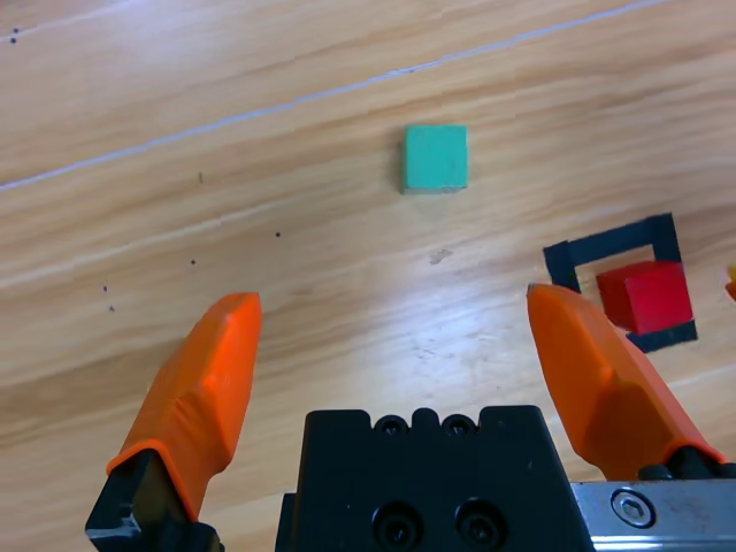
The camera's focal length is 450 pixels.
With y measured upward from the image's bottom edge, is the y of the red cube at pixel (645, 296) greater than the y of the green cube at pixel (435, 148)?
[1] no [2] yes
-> 1
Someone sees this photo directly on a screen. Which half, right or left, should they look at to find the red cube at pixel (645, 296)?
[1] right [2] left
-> 1
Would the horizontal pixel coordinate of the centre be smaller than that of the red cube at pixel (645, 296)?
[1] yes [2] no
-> 1
